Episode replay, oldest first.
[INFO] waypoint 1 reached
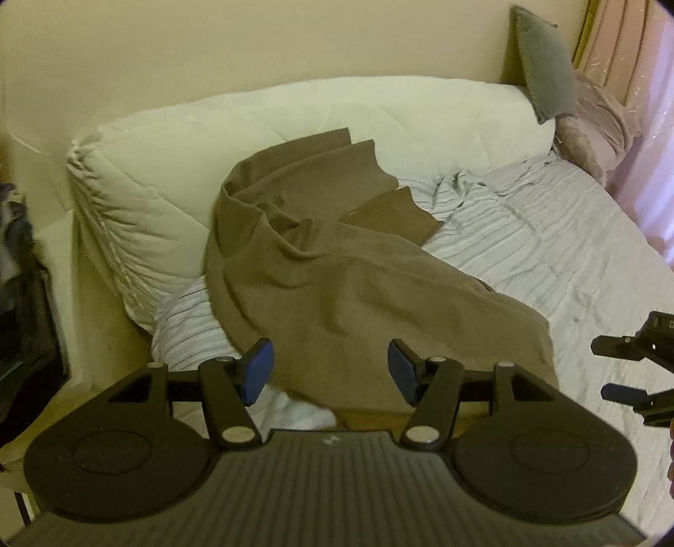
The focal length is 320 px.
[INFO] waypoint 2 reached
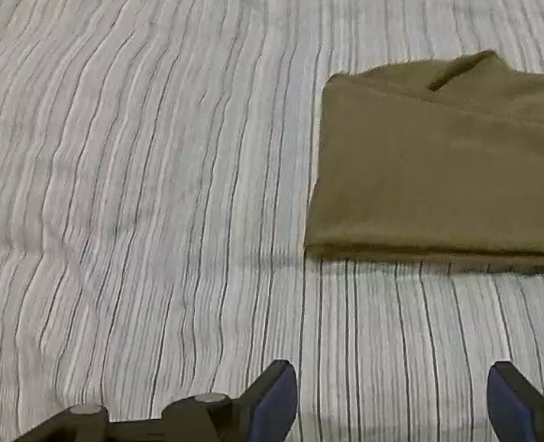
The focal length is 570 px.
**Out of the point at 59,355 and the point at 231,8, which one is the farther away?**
I'd go with the point at 231,8.

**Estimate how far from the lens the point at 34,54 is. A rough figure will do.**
Around 60 cm.

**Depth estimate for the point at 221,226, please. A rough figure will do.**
Maybe 45 cm.

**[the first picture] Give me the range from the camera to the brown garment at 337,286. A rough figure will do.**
I'd estimate 34 cm.

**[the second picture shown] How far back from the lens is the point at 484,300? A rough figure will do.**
Around 39 cm.

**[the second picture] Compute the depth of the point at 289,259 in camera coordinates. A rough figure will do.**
Maybe 44 cm.

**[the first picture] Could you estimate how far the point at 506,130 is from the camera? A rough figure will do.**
The point at 506,130 sits about 71 cm away.

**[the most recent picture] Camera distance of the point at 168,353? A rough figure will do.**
Roughly 40 cm.

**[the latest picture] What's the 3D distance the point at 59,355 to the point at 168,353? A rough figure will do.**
Estimated: 9 cm.

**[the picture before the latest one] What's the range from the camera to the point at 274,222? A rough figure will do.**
Depth: 38 cm.

